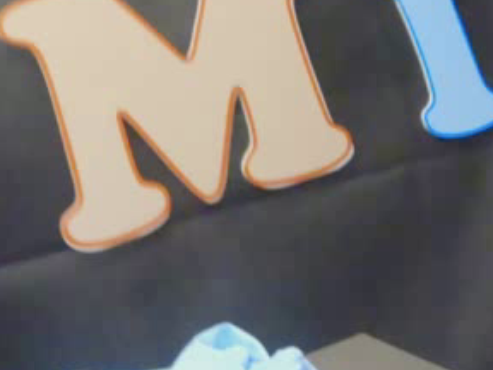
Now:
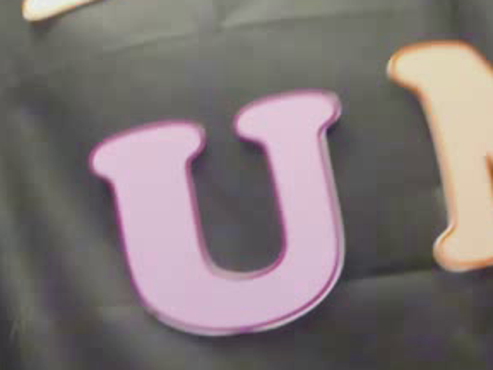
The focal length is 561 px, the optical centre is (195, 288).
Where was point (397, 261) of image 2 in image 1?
[35, 244]
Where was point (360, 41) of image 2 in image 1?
out of view
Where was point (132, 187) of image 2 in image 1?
out of view
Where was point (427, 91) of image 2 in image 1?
[41, 47]
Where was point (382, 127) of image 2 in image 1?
[0, 96]
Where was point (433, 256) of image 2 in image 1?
[62, 236]
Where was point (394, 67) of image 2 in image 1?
[5, 24]
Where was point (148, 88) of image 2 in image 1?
out of view
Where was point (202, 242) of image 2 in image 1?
out of view
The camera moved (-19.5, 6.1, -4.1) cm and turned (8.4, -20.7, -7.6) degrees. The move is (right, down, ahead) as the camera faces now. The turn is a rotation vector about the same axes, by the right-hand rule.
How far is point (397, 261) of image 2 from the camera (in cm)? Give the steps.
Match in image 1: (35, 244)
Lens distortion: too large to triangulate
Depth ≈ 60.7 cm
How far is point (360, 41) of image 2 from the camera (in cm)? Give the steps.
Match in image 1: out of view, so can't triangulate
Depth ≈ 59.8 cm
